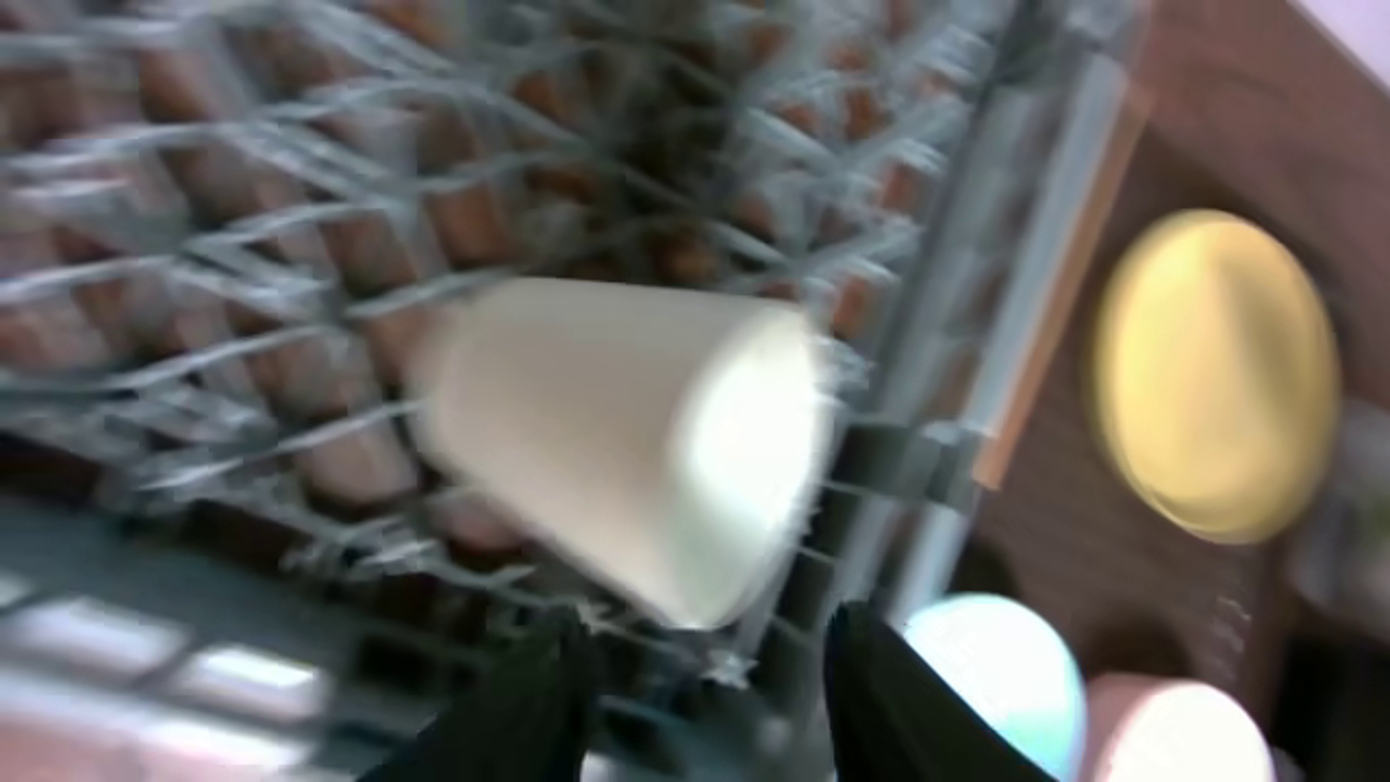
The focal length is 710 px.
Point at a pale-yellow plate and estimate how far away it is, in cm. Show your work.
Location: (1219, 387)
Edges: (1217, 211), (1217, 539)
Size in the image = 539 - 211 = 328 px
Real size: about 19.1 cm
Depth = focal length * real size / size in the image = 710 * 19.1 / 328 = 41.3 cm
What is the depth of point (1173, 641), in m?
0.41
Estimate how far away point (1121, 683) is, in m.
0.38
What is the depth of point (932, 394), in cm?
27.5
